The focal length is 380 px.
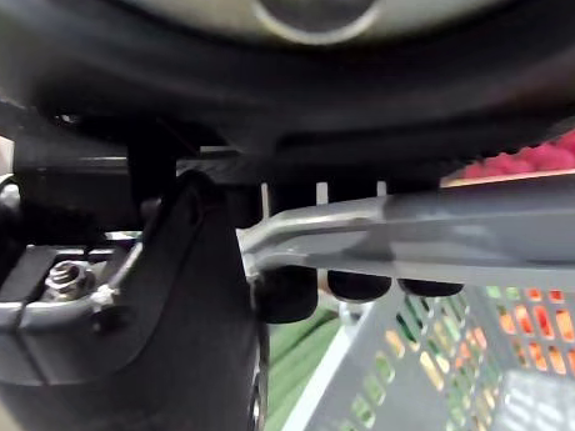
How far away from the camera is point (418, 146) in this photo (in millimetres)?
62

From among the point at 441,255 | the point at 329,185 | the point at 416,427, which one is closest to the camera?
the point at 441,255

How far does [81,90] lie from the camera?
0.050m

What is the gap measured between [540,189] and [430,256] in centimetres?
2.0

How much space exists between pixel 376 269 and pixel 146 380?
0.157ft

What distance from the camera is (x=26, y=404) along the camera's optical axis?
5.3cm

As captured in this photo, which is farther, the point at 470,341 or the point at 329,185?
the point at 470,341

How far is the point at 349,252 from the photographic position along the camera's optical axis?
0.268ft

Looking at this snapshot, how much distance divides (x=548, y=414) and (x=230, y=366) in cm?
29.2

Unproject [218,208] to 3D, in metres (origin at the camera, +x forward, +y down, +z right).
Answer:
(0.075, -0.001, -0.014)

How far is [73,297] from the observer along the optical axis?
0.164 feet

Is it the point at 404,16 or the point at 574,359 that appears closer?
the point at 404,16

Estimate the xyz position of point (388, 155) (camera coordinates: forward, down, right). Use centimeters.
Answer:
(6.5, -1.0, 1.7)

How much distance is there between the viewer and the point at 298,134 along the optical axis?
55 millimetres

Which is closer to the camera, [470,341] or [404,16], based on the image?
[404,16]

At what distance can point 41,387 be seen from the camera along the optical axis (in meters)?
0.051

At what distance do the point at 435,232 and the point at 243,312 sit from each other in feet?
0.144

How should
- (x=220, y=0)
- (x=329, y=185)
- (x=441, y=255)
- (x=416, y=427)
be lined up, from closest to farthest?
(x=220, y=0) → (x=441, y=255) → (x=329, y=185) → (x=416, y=427)

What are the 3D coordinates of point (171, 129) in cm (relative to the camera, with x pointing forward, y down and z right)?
(6.1, -1.4, -1.9)

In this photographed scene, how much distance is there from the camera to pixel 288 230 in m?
0.096

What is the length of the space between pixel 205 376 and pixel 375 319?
17.9cm

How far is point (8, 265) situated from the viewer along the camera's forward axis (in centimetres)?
5.8

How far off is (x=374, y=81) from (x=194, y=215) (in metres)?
0.037
